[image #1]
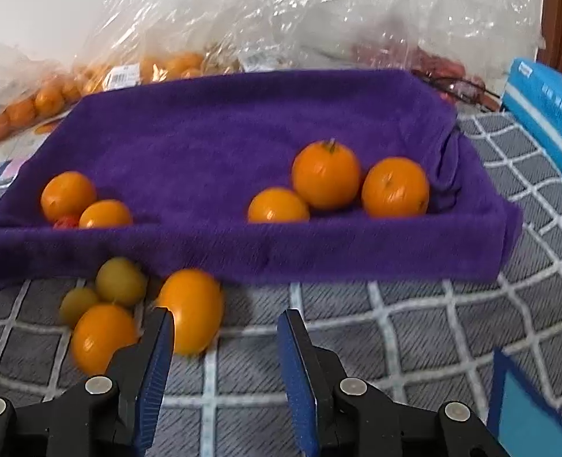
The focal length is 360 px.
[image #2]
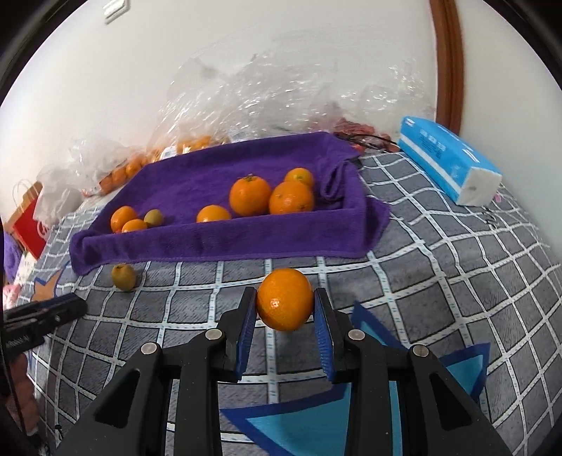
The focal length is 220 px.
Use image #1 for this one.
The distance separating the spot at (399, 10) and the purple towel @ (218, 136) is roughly 21.5 cm.
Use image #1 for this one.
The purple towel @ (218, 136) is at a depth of 29.1 cm.
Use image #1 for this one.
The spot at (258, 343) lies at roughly 16.4 cm from the camera.
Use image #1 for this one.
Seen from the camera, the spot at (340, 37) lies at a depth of 31.5 cm.
